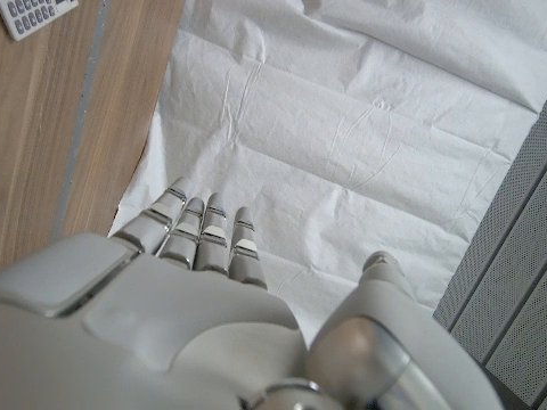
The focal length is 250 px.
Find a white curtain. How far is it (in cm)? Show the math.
Location: (372, 125)
Edges: (180, 26), (496, 192)
Size in the image = √((496 − 180)² + (192 − 26)²) = 357 px
Physical size ≈ 85.3 cm
Distance = focal length × physical size ÷ size in the image = 250 × 85.3 ÷ 357 = 59.7 cm
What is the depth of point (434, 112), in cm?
60.7
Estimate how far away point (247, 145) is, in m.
0.598
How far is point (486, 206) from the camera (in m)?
0.657
